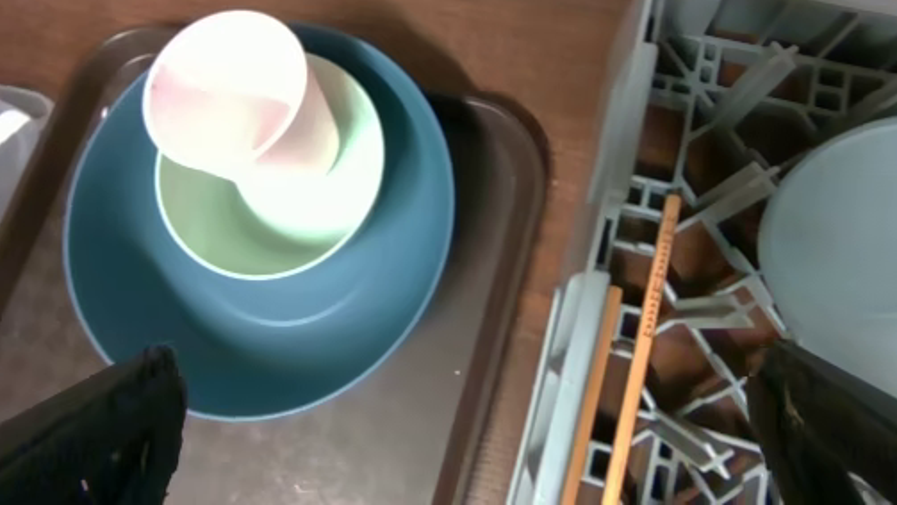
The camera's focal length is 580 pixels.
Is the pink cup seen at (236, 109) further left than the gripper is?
yes

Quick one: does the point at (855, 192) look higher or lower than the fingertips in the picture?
higher

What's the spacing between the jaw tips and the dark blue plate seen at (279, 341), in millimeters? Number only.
245

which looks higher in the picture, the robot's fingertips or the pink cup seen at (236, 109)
the pink cup seen at (236, 109)

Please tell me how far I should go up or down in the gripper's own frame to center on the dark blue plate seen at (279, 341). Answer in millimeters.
down 138

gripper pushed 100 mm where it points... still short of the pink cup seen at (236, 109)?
yes

